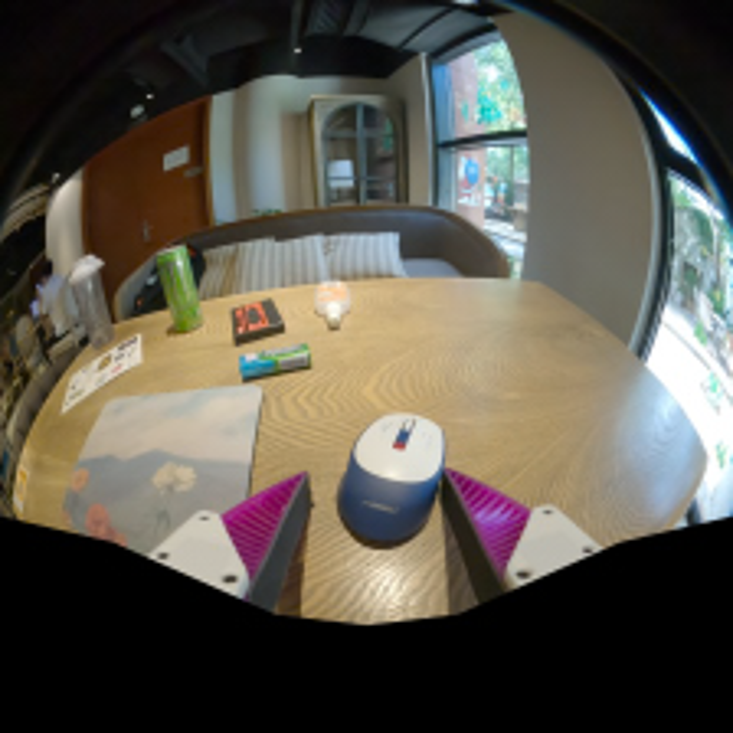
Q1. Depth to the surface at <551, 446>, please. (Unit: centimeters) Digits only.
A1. 21.7

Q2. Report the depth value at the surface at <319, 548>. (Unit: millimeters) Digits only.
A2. 162

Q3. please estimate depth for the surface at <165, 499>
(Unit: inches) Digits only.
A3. 7.0

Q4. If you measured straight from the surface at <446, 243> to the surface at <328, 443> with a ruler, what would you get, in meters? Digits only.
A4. 1.357

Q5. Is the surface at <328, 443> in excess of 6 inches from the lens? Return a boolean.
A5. True

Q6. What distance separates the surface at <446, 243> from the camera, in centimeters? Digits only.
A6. 132.6

